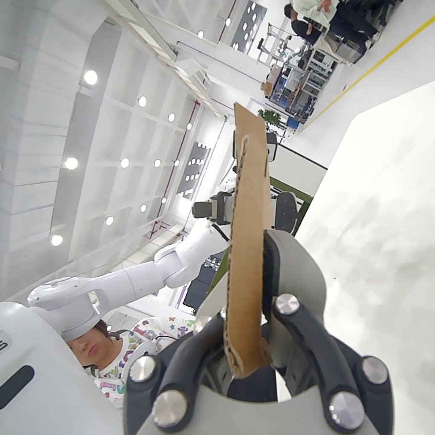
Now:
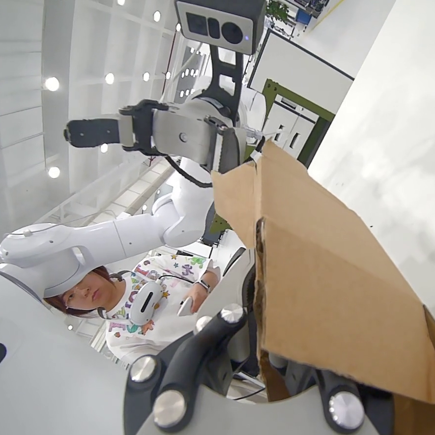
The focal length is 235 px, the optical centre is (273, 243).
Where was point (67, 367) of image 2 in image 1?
[77, 397]
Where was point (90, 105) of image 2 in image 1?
[103, 184]
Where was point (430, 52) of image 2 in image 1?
[365, 161]
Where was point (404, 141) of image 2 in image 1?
[352, 217]
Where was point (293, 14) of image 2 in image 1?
[284, 121]
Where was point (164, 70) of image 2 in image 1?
[174, 159]
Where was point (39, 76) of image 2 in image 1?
[60, 156]
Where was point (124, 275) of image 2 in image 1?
[122, 334]
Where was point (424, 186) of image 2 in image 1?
[363, 245]
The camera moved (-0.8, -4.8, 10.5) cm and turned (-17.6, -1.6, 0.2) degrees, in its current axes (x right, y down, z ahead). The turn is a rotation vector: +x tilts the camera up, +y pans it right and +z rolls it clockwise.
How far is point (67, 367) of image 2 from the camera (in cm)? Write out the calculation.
Match in image 1: (77, 397)
Lens distortion: too large to triangulate
Estimated depth: about 31.6 cm
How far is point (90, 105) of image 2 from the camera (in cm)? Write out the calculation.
Match in image 1: (103, 184)
Lens distortion: too large to triangulate
Estimated depth: about 416.2 cm
